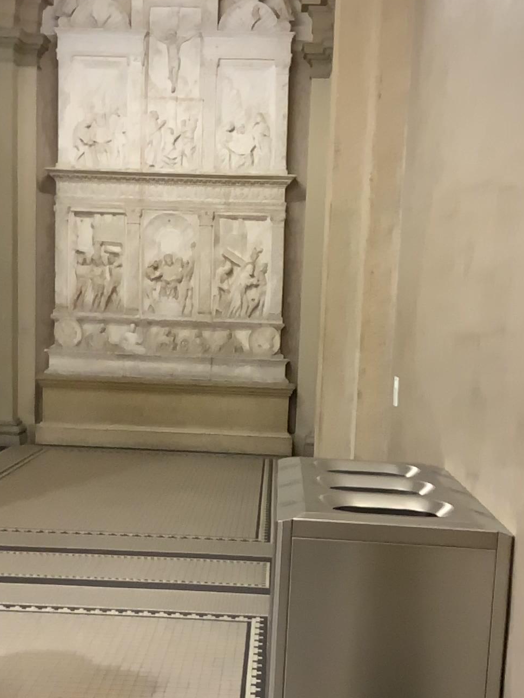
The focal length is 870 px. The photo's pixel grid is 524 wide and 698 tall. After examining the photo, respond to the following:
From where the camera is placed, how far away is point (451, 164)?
3.15 m

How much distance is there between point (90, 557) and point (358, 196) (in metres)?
2.45

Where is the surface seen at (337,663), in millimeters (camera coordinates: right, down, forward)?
(190, 783, 2118)

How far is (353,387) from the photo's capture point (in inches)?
178

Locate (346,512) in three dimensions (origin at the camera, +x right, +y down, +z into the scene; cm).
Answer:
(22, 43, 226)

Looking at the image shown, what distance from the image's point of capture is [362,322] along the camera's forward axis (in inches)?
178

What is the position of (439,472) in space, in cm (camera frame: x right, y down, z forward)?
(63, 44, 305)

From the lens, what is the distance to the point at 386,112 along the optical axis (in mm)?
4487

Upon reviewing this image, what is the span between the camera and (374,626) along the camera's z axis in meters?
2.11

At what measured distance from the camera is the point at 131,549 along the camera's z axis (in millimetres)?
4773

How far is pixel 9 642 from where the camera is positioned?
374cm

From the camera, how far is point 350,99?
482cm

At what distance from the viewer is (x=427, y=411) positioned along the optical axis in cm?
340

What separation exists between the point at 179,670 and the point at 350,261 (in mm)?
2284
